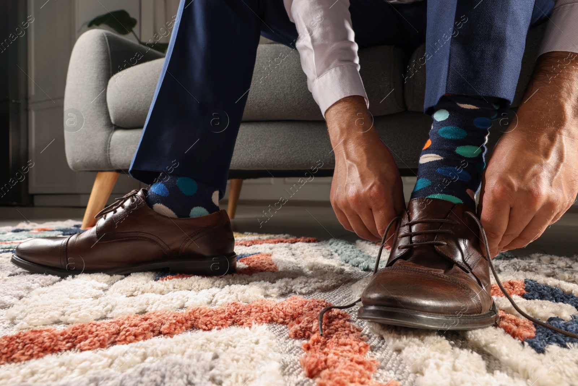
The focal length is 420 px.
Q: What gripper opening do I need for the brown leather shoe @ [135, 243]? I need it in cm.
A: 10.3
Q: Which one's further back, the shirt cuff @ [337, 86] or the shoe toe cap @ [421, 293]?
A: shirt cuff
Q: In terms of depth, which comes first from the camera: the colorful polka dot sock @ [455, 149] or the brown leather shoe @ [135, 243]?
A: colorful polka dot sock
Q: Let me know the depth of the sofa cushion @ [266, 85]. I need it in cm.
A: 86.0
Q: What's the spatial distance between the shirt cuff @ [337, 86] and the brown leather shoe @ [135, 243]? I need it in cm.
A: 31.9
